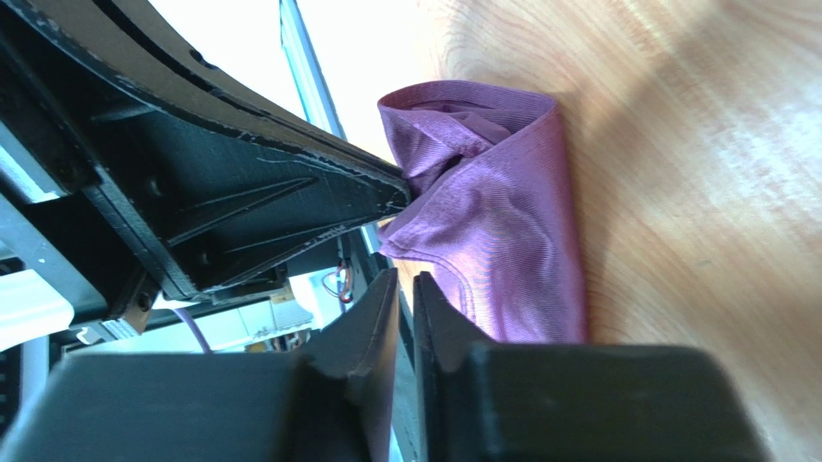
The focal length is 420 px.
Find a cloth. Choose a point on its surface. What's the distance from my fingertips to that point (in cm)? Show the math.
Where the fingertips would meet: pixel (403, 277), depth ≈ 14.9 cm
Cloth: pixel (486, 225), depth ≈ 13.1 cm
Ahead = object depth − fingertip depth = 13.1 − 14.9 = -1.8 cm
Right of the fingertips ≈ 2.6 cm
Down from the fingertips ≈ -1.8 cm
Straight-line distance = √(ahead² + right² + down²) = √((-1.8)² + 2.6² + (-1.8)²) = 3.6 cm
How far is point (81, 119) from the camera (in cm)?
10.1
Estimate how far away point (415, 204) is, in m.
0.14
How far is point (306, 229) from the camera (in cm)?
15.1
